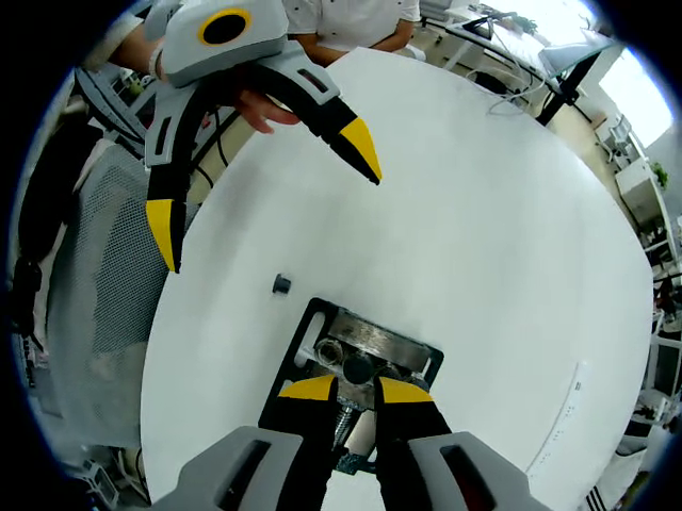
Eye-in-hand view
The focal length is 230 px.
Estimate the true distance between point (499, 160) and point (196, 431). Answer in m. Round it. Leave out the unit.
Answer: 0.55
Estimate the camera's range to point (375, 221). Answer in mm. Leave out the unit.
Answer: 225
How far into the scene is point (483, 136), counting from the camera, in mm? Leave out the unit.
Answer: 258
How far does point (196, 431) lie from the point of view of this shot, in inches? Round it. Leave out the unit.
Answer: 7
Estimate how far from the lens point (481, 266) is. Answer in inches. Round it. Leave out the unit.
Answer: 9
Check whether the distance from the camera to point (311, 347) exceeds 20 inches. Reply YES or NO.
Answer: NO
